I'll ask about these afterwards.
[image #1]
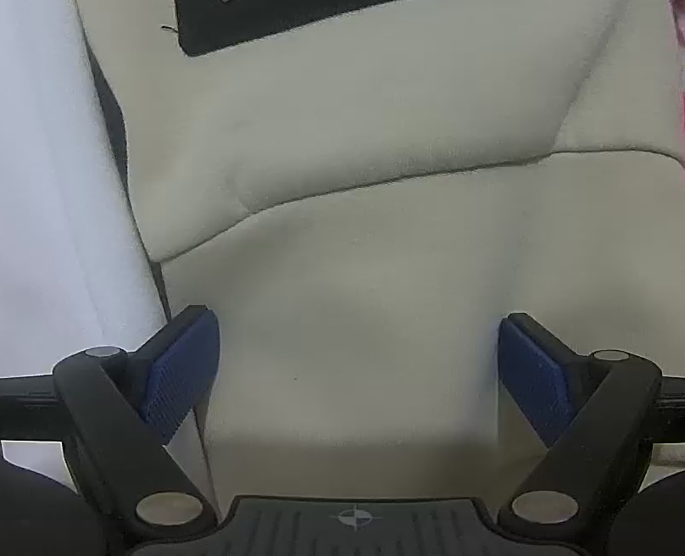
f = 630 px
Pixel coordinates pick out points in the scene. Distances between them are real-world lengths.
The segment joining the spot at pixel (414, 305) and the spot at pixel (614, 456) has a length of 7.5 cm.
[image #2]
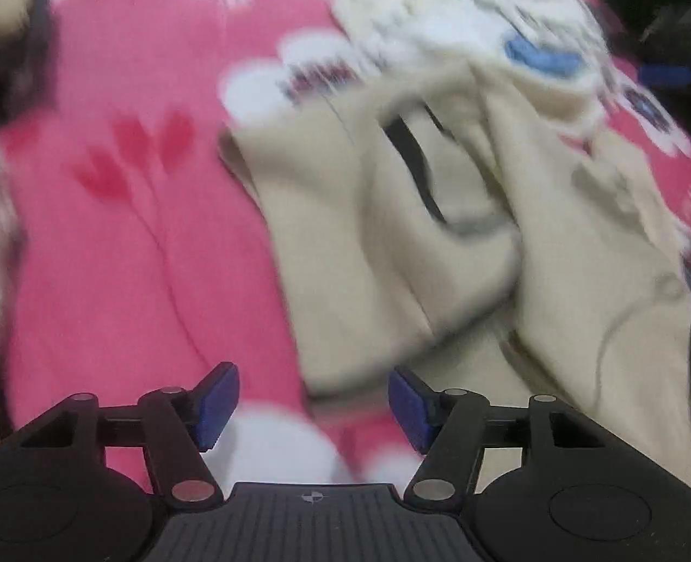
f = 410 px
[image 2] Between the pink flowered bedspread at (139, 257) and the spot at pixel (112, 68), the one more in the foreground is the pink flowered bedspread at (139, 257).
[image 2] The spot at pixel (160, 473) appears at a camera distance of 6.4 cm.
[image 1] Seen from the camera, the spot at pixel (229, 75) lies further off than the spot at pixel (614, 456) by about 7.3 cm.
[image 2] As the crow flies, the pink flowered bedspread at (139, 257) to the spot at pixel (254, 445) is 15.3 cm.
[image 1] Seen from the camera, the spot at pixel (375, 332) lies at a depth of 14.6 cm.
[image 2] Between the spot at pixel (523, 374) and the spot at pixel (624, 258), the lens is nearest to the spot at pixel (523, 374).
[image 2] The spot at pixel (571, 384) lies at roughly 25.4 cm from the camera.
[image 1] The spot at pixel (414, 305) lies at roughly 14.6 cm from the camera.
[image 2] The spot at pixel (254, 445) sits 22.2 cm from the camera.
